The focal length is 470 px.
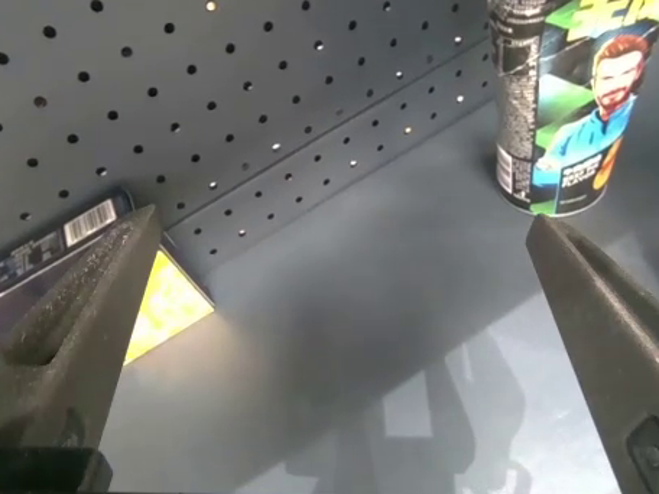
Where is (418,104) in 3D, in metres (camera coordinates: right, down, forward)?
(0.066, -0.105, 0.358)

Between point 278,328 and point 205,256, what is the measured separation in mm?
81

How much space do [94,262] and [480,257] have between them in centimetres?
26.4

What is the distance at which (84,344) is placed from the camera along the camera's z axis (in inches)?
3.29

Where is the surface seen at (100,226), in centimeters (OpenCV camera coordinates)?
(-12.5, -1.1, 25.3)

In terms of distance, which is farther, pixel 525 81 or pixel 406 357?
pixel 406 357

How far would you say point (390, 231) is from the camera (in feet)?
1.13

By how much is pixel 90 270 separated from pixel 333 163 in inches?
10.62

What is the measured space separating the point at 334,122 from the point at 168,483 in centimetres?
25.1

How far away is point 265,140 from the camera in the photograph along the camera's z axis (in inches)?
12.25

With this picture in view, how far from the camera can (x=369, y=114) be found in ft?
1.12

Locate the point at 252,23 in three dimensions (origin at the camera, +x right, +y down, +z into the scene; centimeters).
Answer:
(-4.2, -12.2, 26.0)

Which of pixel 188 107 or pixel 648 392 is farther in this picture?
pixel 188 107

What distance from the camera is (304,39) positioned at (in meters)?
0.28

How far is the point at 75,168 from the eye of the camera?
0.851ft

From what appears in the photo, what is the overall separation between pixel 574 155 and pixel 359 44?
0.14 metres

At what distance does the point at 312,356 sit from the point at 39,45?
22.1cm

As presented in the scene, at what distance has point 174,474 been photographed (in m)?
0.27

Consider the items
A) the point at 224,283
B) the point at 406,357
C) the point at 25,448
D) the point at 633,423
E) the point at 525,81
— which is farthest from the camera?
the point at 224,283

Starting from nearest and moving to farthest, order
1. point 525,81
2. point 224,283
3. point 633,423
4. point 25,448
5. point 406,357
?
point 25,448 → point 633,423 → point 525,81 → point 406,357 → point 224,283

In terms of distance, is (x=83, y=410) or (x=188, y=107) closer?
(x=83, y=410)

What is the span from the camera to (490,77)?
1.239ft

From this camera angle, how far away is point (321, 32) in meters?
0.28
